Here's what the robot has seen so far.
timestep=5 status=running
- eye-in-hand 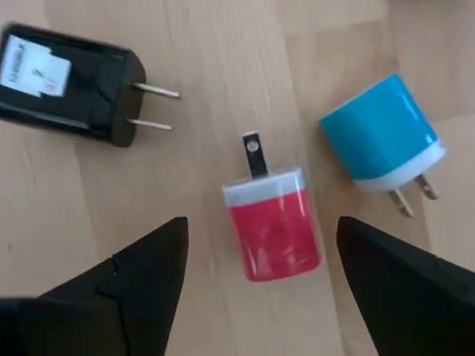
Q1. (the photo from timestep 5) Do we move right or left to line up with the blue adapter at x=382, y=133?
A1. right

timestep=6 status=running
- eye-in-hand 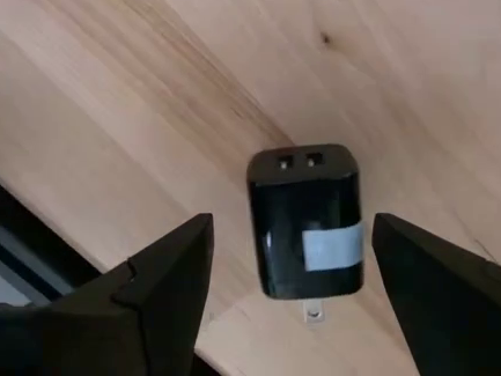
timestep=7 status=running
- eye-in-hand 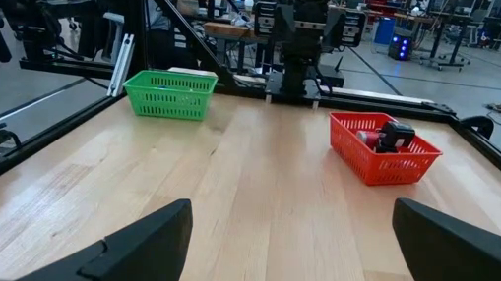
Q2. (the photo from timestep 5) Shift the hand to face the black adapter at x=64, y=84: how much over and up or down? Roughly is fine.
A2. 6 centimeters to the left; 5 centimeters up

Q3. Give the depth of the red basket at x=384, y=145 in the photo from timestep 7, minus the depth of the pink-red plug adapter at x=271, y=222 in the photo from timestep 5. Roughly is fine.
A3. 37 centimeters

